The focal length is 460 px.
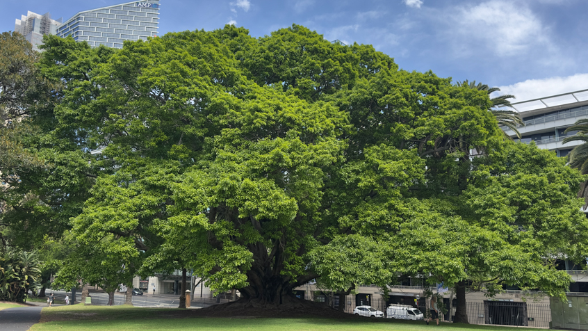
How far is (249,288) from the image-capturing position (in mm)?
26938

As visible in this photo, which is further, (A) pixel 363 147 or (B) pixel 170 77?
(A) pixel 363 147

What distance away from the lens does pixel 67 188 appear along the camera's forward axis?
2112 centimetres

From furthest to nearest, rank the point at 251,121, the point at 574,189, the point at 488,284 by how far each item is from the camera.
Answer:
the point at 488,284 → the point at 574,189 → the point at 251,121

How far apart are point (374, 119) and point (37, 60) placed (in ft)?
56.1

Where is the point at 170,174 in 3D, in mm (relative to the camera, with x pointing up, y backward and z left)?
(-377, -19998, 5304)

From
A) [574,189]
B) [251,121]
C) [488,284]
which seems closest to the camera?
[251,121]

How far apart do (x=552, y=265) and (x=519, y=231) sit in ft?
17.6

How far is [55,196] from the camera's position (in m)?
22.1

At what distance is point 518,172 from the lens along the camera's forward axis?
23430 mm

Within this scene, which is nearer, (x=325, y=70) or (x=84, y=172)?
(x=84, y=172)

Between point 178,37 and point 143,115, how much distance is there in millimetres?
5091

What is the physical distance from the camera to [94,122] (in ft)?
73.1

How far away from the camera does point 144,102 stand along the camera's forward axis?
2143 cm

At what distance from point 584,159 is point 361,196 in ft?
50.5

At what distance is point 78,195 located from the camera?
22.0 meters

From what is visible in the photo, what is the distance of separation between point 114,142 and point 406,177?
14.1 m

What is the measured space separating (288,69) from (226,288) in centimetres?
1257

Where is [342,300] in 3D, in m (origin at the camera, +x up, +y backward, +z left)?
(-9.66, -32.88, -3.47)

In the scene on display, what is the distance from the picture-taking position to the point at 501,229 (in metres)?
20.4

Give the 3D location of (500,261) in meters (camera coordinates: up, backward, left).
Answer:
(-3.93, -18.73, -8.51)

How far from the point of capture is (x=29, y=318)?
2213 centimetres

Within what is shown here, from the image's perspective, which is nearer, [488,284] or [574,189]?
[574,189]
